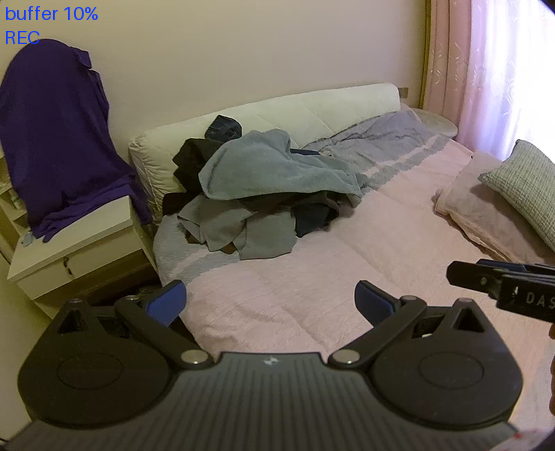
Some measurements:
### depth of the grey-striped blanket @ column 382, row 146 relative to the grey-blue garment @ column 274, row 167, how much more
426 mm

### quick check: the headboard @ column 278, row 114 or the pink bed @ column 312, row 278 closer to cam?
the pink bed

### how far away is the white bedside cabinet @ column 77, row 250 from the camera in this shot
661 mm

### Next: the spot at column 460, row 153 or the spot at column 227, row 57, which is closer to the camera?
the spot at column 227, row 57

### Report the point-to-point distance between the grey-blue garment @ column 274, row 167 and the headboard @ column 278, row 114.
448 mm

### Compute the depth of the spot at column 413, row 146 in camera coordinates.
1111 mm

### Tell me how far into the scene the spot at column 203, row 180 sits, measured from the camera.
636 mm

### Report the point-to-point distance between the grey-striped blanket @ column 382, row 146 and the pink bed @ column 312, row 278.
791 mm

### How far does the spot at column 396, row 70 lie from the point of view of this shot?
1307 mm

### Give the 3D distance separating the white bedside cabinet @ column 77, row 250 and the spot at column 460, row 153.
1751 mm

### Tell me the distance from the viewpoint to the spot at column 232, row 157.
651 mm

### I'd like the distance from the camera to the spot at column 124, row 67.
688 mm

